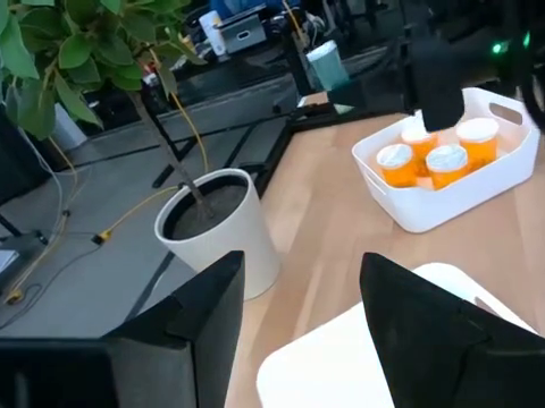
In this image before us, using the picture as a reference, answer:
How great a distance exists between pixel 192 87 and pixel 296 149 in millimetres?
3240

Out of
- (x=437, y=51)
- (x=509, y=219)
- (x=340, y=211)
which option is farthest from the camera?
(x=340, y=211)

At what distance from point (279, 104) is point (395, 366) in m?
3.305

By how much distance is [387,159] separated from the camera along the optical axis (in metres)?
0.484

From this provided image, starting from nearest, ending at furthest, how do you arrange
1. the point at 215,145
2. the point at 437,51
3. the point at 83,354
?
the point at 83,354
the point at 437,51
the point at 215,145

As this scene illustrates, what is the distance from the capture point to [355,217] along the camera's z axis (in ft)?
1.753

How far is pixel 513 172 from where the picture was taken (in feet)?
1.444

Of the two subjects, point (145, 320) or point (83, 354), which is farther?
point (145, 320)

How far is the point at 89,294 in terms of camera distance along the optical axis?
2.238 m

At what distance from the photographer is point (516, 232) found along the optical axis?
0.406 metres

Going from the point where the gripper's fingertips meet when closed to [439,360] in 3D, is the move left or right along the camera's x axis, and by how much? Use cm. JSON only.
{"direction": "right", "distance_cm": 2.1}

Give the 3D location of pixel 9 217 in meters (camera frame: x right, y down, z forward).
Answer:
(-2.788, 0.139, 3.850)

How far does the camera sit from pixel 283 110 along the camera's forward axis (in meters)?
3.126

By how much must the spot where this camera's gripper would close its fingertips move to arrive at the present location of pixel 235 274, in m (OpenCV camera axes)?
(-0.019, -0.003, -0.021)

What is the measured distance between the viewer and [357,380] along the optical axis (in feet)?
1.047

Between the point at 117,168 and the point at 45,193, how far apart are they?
1.008 meters

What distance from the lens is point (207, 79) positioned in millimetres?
3671

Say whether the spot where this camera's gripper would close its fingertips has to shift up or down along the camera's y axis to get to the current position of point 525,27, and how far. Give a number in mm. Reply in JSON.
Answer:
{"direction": "up", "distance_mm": 141}

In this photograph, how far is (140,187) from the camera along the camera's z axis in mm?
3134

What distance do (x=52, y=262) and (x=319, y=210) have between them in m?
2.801

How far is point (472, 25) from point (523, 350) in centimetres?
30.0

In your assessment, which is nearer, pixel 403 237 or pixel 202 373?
pixel 202 373

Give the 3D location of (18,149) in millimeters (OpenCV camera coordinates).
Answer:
(-2791, -605, 4002)

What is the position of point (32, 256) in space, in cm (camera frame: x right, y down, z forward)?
(-194.7, 42.8, 294.3)

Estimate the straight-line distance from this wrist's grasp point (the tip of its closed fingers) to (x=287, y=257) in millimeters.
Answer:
422

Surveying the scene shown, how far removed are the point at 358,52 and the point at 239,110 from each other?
120.3 cm

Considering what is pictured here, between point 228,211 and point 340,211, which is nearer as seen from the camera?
point 228,211
